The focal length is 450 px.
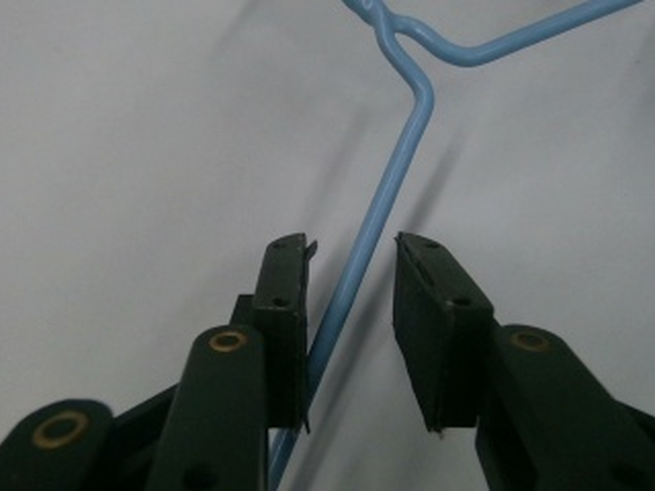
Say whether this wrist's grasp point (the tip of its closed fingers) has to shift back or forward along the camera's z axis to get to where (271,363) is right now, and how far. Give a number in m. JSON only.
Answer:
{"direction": "back", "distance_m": 0.040}

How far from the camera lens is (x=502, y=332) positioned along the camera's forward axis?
0.232 ft

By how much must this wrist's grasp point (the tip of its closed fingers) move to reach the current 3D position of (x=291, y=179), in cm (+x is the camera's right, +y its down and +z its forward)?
(-1.5, -2.7, 1.8)

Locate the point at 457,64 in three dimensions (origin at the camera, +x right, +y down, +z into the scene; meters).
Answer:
(0.038, -0.053, 0.132)

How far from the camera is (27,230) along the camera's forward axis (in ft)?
0.44

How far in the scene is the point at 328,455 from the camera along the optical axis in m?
0.11

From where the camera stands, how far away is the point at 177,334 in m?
0.12

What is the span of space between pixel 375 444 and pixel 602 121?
0.11m

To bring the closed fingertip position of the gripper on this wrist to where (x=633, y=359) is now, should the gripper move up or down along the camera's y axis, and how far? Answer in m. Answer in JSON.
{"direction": "down", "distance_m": 0.020}

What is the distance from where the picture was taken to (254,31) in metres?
0.15

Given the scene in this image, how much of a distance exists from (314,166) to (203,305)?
0.05m

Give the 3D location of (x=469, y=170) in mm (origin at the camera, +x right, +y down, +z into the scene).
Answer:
(40, -21, 127)

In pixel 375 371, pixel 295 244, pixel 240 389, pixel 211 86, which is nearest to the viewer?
pixel 240 389

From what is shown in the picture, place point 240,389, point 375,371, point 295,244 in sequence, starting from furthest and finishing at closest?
point 375,371 → point 295,244 → point 240,389

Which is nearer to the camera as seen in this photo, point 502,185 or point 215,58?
point 502,185

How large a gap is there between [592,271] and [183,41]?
14.3 cm

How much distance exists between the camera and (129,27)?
0.15 meters

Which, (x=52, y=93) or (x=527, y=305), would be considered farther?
(x=52, y=93)

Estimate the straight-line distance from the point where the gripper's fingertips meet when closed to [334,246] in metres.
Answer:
0.01

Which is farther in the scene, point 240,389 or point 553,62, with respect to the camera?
point 553,62

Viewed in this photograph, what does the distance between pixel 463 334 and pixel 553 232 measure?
6.5cm

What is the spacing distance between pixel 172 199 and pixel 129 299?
3.2cm

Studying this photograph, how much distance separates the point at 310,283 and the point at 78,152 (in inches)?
3.50

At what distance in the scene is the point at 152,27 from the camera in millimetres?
152

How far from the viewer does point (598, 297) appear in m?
0.12

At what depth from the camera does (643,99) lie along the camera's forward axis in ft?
0.42

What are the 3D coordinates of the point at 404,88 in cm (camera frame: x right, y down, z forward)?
(2.3, -4.8, 13.6)
